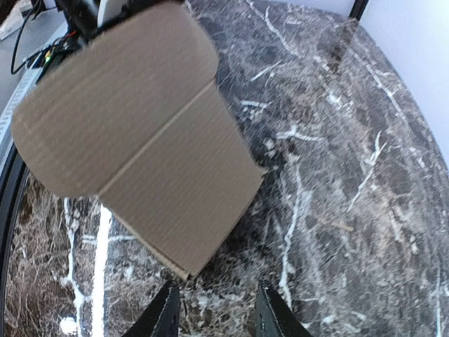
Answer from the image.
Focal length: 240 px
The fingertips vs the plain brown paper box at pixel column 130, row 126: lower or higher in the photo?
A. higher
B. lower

B.

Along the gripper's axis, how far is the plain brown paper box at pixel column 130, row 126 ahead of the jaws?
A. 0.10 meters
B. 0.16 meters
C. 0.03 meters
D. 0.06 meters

D.

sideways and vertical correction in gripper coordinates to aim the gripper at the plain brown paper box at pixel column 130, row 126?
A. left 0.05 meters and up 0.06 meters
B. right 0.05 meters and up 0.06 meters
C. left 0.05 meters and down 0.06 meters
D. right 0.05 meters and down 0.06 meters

A.

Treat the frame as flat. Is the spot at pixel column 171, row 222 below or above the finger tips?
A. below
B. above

B.

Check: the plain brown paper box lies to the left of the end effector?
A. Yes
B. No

A.

